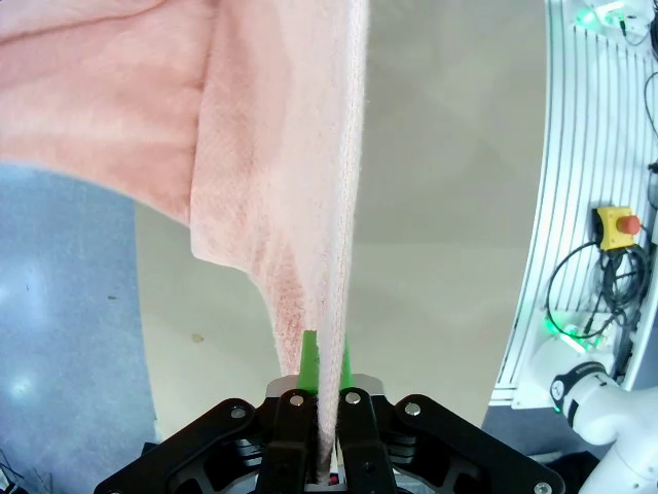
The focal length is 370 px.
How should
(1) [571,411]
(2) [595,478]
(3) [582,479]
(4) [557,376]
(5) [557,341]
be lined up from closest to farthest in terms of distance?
(2) [595,478], (1) [571,411], (4) [557,376], (5) [557,341], (3) [582,479]

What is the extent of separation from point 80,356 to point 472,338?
192.7 centimetres

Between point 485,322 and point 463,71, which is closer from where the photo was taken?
point 463,71

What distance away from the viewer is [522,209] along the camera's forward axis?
1.614 feet

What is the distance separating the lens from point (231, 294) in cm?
54.3

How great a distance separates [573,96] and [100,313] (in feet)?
6.386

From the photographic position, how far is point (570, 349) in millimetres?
615

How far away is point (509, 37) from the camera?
43.2 centimetres

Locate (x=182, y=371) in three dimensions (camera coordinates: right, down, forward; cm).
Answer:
(-24.8, 20.0, 58.2)

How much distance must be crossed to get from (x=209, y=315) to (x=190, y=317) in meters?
0.033

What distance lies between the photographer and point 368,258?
1.707 feet

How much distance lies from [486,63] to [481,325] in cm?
39.0

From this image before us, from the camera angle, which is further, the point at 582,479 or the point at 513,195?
the point at 582,479

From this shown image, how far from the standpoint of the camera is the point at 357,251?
1.700 ft

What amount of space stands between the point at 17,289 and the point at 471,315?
2.192 meters

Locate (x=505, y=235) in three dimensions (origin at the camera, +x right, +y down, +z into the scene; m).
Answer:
(0.258, -0.026, 0.502)

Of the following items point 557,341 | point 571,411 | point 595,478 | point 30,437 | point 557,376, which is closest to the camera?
point 595,478

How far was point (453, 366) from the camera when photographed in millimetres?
556

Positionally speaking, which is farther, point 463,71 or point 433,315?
point 433,315

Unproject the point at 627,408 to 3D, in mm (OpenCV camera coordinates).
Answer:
(465, 240, 408)

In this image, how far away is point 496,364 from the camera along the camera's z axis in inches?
21.74

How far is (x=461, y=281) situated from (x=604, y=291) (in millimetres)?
403

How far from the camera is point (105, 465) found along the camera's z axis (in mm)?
1833
